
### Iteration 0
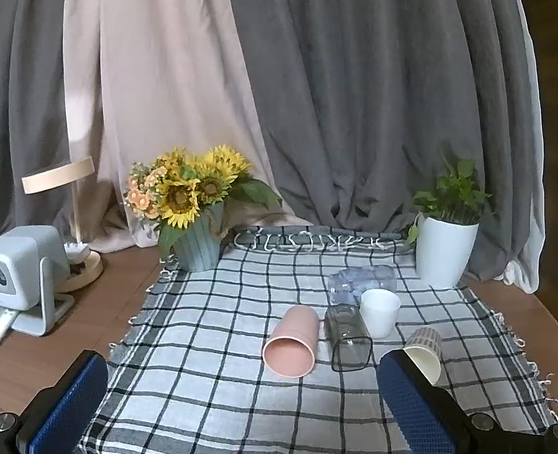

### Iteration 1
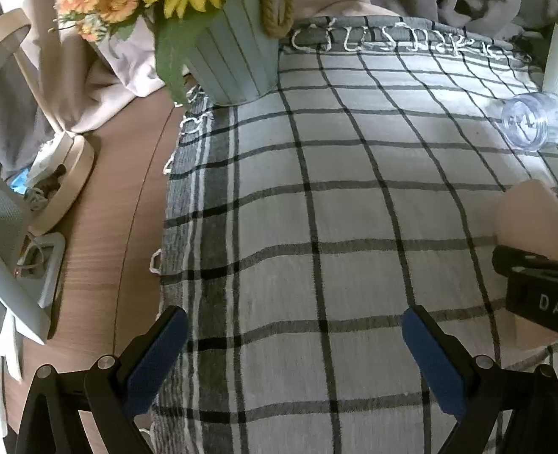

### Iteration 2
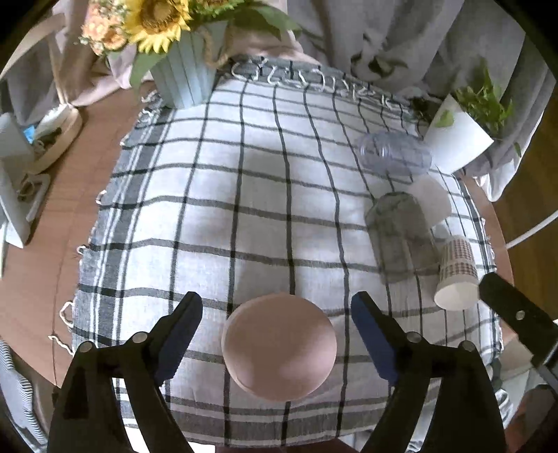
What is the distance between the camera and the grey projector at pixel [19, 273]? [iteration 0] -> 0.431m.
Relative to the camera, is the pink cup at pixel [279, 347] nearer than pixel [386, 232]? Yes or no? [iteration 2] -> Yes.
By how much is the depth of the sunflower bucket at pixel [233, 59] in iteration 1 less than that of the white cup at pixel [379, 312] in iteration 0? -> 0.265m.
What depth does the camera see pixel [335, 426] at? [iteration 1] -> 0.122m.
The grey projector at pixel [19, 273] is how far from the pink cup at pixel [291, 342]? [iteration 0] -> 0.470m.
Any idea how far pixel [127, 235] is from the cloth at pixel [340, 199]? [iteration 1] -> 0.204m.
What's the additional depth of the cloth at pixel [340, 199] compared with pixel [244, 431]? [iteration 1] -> 0.067m.
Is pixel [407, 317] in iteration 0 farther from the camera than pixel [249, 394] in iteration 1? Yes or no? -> Yes.
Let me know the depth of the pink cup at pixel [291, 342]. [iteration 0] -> 0.448m.
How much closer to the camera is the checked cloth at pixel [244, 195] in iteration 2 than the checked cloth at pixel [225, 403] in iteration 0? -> 0.146m.
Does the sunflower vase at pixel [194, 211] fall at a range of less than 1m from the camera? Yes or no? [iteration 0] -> Yes.
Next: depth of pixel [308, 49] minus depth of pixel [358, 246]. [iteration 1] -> 0.152m.
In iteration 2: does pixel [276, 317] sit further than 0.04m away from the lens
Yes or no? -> Yes.
